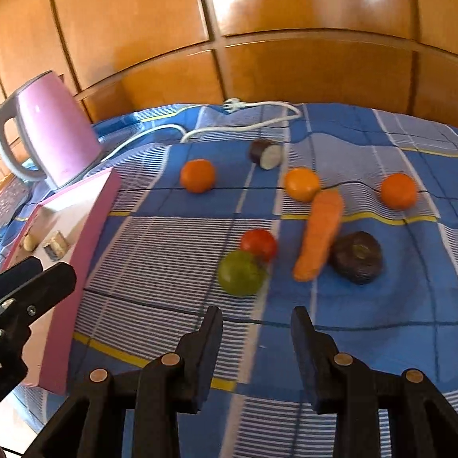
Trimming a strip off just one side edge, which side, right or left, would you crop to cut out the green tomato at pixel (240, 275) but keep the carrot at pixel (326, 211)? -> left
If a cursor that belongs on the carrot at pixel (326, 211) sat on the green tomato at pixel (240, 275) instead, which way would it be off, left or right? -> left
If the rule is 'grab the pink kettle at pixel (59, 139) unless it is closer to the camera than the carrot at pixel (326, 211)', should the pink kettle at pixel (59, 139) be grabbed? -> yes
Rotating the picture 90 degrees counterclockwise, which would sit farther left, the green tomato at pixel (240, 275) or the pink kettle at pixel (59, 139)? -> the pink kettle
